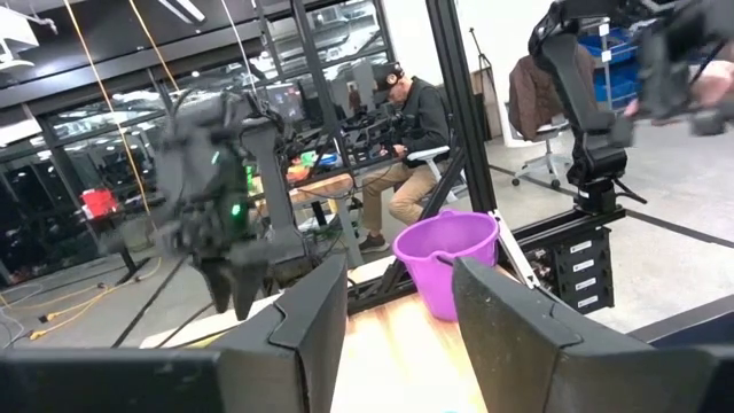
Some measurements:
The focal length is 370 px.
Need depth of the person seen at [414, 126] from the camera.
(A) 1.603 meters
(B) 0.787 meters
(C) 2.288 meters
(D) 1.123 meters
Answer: C
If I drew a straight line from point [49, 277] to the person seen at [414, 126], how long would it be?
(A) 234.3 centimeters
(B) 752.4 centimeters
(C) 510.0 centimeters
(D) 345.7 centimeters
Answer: C
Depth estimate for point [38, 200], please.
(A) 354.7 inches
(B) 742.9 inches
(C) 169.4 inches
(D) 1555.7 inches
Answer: C
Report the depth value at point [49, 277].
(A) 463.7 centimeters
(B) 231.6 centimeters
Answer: A
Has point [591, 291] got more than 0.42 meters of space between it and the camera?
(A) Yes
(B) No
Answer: A
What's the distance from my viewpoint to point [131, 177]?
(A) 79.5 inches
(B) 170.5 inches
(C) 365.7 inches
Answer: B
